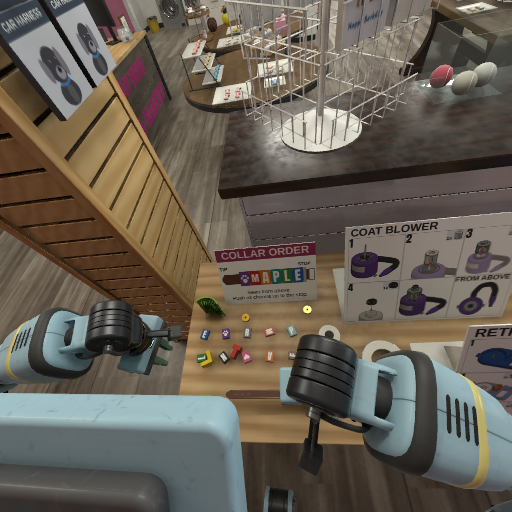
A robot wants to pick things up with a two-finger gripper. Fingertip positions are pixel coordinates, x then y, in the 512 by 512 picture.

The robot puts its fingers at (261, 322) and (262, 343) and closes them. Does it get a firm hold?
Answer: No

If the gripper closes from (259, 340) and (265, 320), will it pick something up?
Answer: No

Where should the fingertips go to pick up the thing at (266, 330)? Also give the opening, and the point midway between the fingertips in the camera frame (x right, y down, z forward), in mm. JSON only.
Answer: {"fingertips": [[267, 342], [272, 322]], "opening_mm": 64, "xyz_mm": [43, 234, 748]}

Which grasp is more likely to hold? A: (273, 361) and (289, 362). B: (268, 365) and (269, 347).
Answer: B

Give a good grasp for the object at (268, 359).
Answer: [[261, 354], [277, 357]]

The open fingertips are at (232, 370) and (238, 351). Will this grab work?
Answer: No

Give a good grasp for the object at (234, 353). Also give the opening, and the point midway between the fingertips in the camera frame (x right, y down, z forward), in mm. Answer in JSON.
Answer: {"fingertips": [[229, 350], [257, 358]], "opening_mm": 87, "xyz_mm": [-38, 290, 720]}

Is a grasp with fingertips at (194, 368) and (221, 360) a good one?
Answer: Yes

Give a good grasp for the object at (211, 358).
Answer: [[206, 346], [209, 374]]

